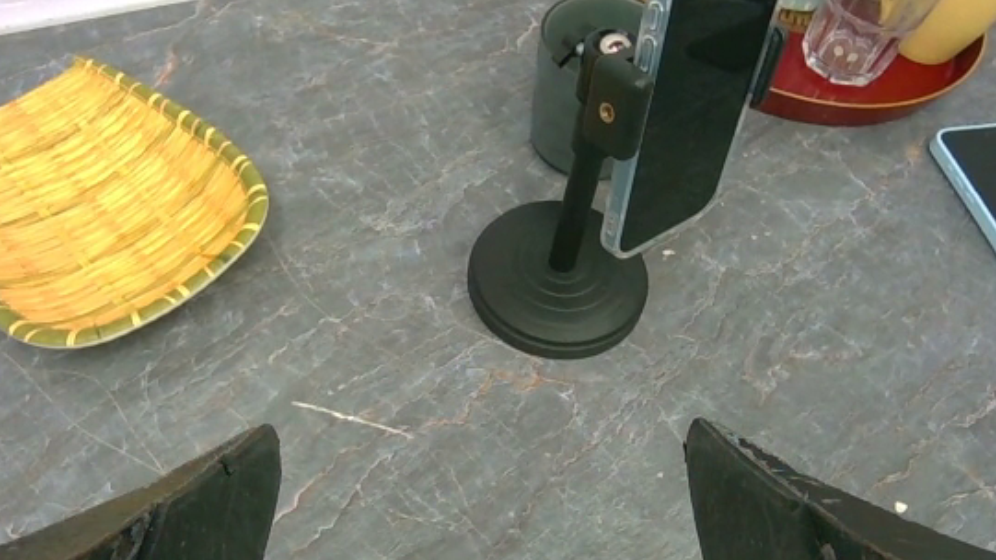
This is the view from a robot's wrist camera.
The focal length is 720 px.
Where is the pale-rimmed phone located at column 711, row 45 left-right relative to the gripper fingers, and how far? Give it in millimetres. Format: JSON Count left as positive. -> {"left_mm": -87}
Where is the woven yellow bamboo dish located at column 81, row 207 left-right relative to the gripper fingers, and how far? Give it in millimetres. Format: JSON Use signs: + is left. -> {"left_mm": 252}
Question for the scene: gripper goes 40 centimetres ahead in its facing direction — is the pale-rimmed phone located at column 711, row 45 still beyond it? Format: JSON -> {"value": false}
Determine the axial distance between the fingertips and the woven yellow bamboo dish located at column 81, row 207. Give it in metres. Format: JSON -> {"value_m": 0.273}
